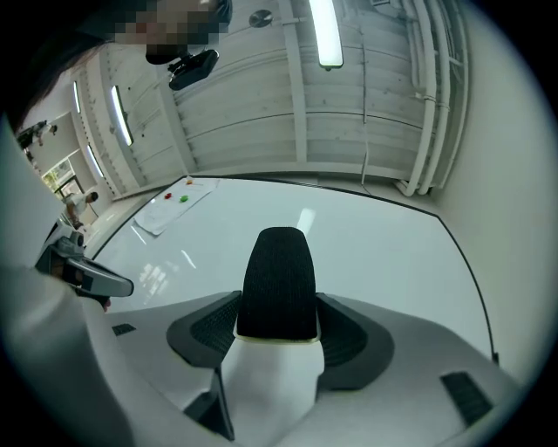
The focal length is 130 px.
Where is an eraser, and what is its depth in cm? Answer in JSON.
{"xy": [277, 282], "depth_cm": 9.7}
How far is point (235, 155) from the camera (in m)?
1.625
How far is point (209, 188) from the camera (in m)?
0.433
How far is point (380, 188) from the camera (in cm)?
124.1
